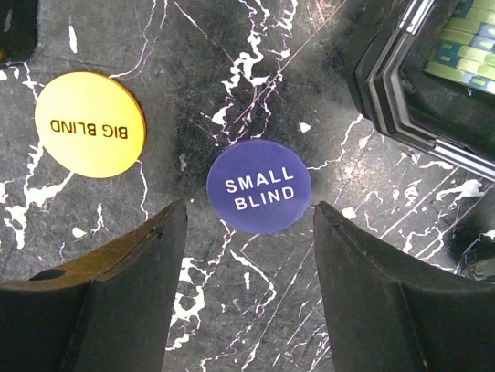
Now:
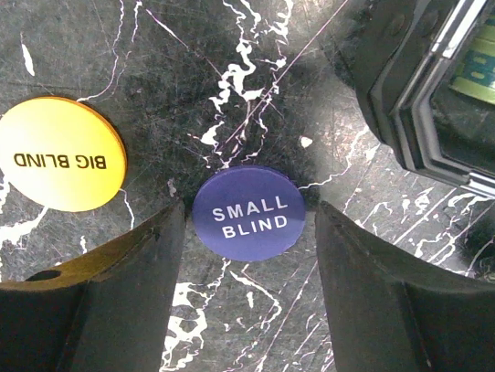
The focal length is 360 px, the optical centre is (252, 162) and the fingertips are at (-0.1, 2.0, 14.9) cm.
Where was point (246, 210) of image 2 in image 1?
[256, 181]
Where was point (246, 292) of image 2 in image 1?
[243, 272]
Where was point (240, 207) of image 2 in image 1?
[250, 178]
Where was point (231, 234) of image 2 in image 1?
[243, 206]
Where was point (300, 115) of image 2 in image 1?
[300, 102]
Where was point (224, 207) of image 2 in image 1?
[235, 179]
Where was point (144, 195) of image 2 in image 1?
[158, 167]
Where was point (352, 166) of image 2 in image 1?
[345, 153]
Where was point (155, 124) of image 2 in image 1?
[173, 102]
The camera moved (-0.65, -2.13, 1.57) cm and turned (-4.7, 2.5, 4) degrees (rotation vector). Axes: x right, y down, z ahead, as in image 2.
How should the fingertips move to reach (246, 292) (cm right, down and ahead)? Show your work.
In image 1: (243, 272)
Lens distortion: small
Without the rotation = (243, 272) rotated by (4.7, -2.5, -4) degrees = (234, 241)
Disparity in y = 241 - 292 = -51 px
Pixels from centre = 241 - 162 = 79 px
Depth = (focal length * move down - pixels from centre * move ahead) / disparity = (360 * (-2.13) - 79 * 1.57) / (-51) = (-766.8 - 124.03) / (-51) = -890.83 / (-51) = 17.5 cm
Right of the camera = (x - centre x) * depth / focal length = (246 - 252) * 17.5 / 360 = -0.3 cm
Down from the camera = (y - centre y) * depth / focal length = (292 - 162) * 17.5 / 360 = 6.3 cm
From the fingertips = (right, down, depth) - fingertips = (-0.3, 6.3, 17.5) - (-0.1, 2.0, 14.9) = (-0.2, 4.3, 2.6) cm
Is that point where the fingertips would close? no
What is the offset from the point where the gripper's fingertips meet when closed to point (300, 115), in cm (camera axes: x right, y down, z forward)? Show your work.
In image 1: (300, 102)
Lens distortion: small
Without the rotation = (300, 102) rotated by (4.7, -2.5, -4) degrees = (279, 69)
Disparity in y = 69 - 115 = -46 px
Pixels from centre = 69 - 162 = -93 px
Depth = (focal length * move down - pixels from centre * move ahead) / disparity = (360 * (-2.13) - (-93) * 1.57) / (-46) = (-766.8 - (-146.01)) / (-46) = -620.79 / (-46) = 13.5 cm
Right of the camera = (x - centre x) * depth / focal length = (300 - 252) * 13.5 / 360 = 1.8 cm
Down from the camera = (y - centre y) * depth / focal length = (115 - 162) * 13.5 / 360 = -1.8 cm
From the fingertips = (right, down, depth) - fingertips = (1.8, -1.8, 13.5) - (-0.1, 2.0, 14.9) = (1.9, -3.8, -1.4) cm
Is that point where the fingertips would close? no
